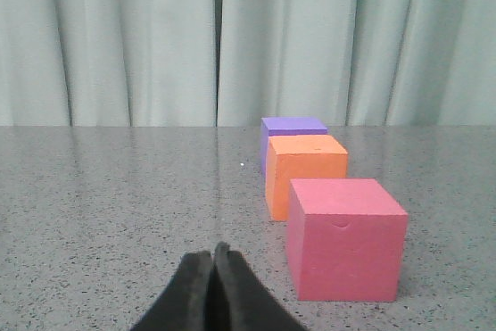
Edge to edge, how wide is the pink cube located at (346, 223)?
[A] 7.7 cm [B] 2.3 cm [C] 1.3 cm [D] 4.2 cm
A
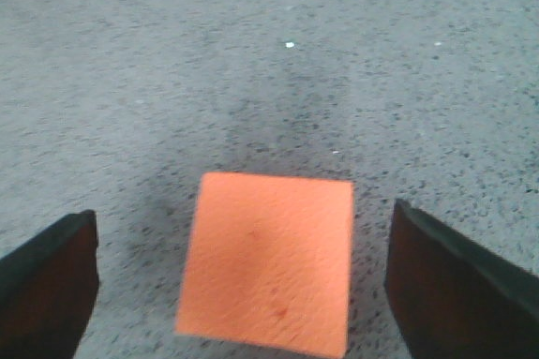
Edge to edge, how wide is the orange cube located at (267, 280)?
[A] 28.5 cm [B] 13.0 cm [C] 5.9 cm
C
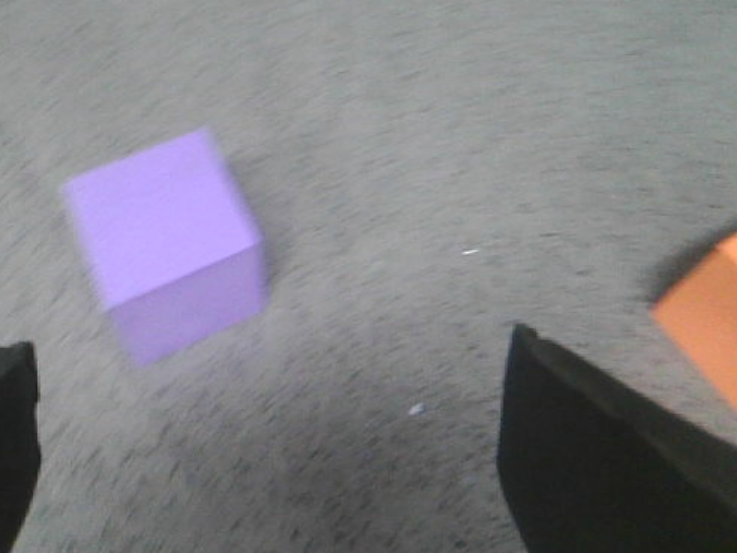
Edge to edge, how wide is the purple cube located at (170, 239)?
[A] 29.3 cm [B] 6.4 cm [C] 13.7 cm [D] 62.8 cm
B
